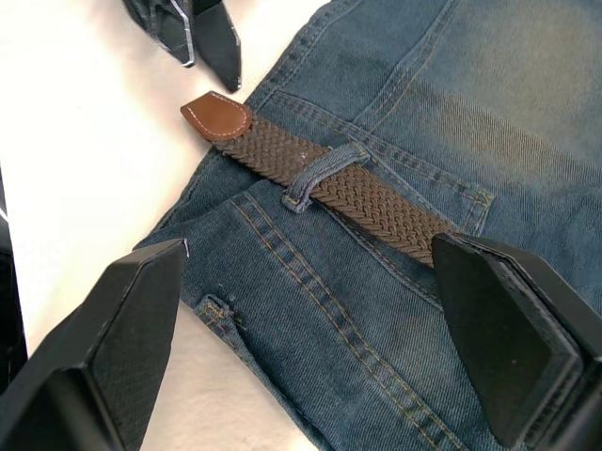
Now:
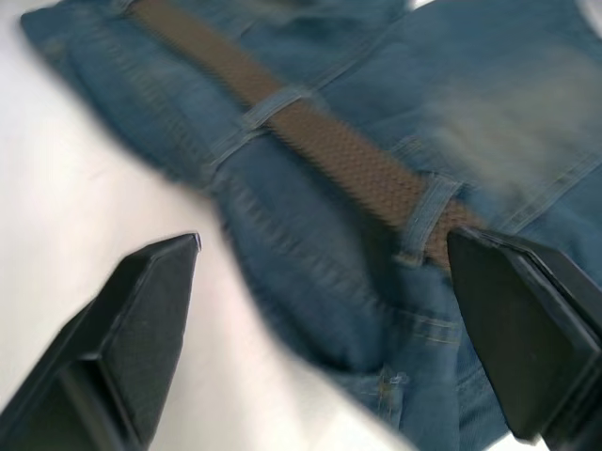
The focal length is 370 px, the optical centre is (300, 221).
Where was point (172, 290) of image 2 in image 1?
on the gripper
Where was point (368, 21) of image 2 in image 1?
out of view
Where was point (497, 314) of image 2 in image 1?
on the gripper
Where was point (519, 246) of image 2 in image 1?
on the gripper
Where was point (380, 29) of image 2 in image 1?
out of view
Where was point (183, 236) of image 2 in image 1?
on the gripper
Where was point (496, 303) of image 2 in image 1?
on the gripper
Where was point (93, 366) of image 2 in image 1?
on the gripper
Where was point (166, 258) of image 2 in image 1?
on the gripper
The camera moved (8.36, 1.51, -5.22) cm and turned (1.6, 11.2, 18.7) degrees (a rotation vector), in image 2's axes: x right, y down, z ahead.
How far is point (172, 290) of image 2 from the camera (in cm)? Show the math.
In image 1: it moves with the camera, so can't triangulate
Estimated depth ~ 8.3 cm
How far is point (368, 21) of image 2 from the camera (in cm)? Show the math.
In image 1: out of view, so can't triangulate
Estimated depth ~ 28.0 cm
